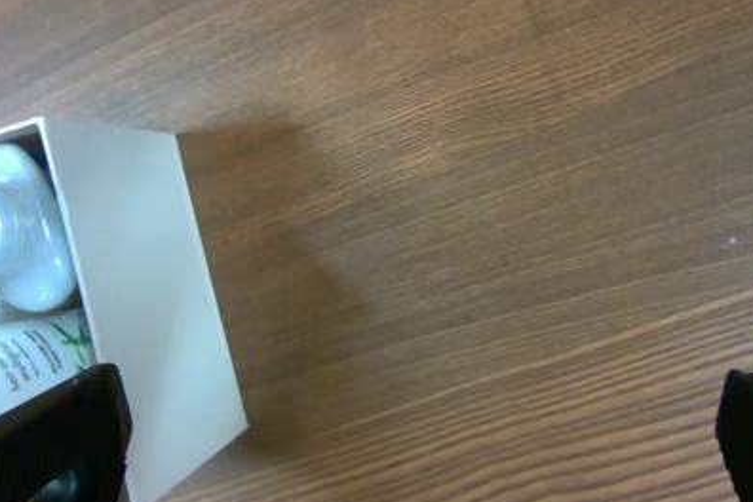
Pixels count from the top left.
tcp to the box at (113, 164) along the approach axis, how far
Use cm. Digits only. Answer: 21.4
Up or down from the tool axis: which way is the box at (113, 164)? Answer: down
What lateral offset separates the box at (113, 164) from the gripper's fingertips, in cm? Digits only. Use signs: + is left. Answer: +16.9
